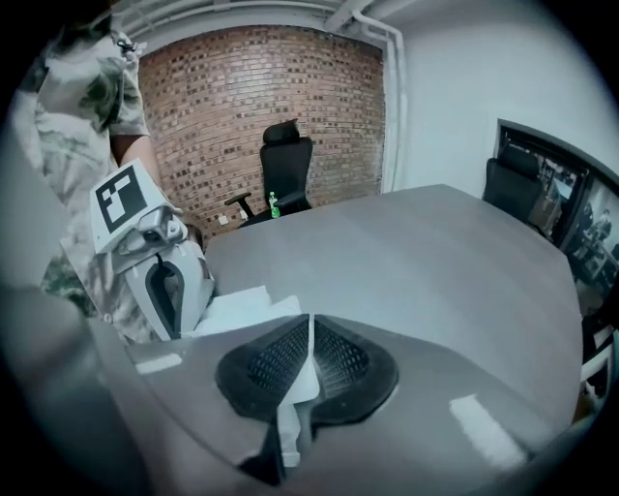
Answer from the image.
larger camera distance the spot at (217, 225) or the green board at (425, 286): can't see any green board
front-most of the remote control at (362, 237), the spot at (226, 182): not in the image
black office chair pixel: (284, 165)
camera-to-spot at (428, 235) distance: 11.3 inches
